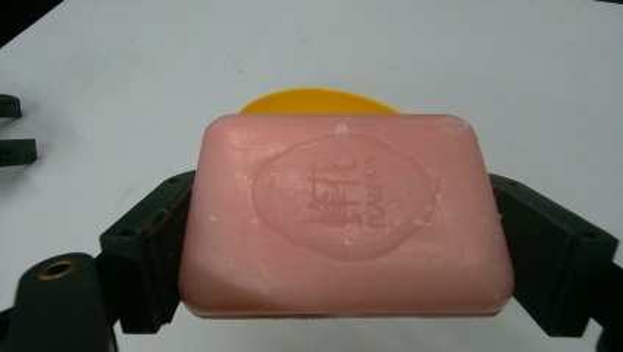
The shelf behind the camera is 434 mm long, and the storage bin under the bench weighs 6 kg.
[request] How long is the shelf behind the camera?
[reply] The shelf behind the camera is 434 mm long.
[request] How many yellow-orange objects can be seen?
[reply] There is one yellow-orange object.
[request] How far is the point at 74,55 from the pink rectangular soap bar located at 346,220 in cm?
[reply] 43.4 cm
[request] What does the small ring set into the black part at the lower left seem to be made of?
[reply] Brass-coloured metal
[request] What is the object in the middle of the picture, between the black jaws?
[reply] It is a pink bar of soap.
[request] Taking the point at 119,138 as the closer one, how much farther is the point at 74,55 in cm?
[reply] 7.9 cm
